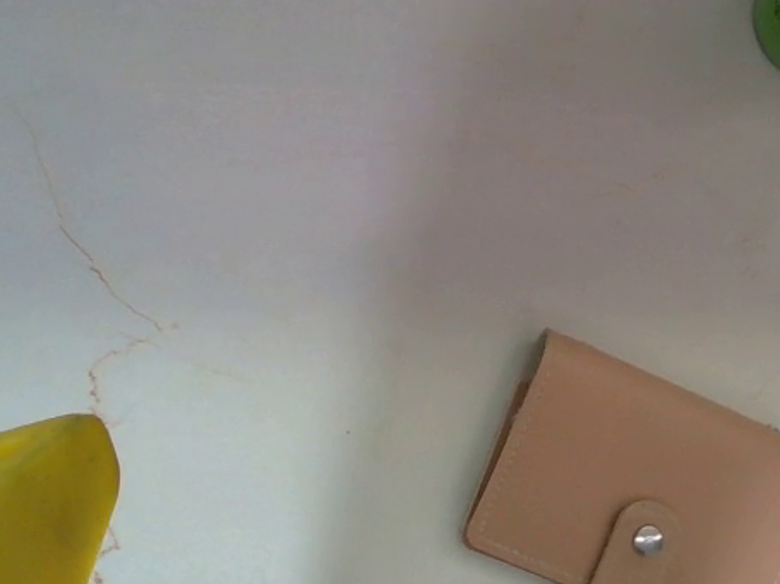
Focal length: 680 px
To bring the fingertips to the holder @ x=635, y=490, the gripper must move 60 millimeters to the right, 104 millimeters down and 83 millimeters forward.
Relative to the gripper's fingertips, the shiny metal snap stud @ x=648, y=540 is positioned 63 millimeters to the right, 115 millimeters down and 73 millimeters forward.
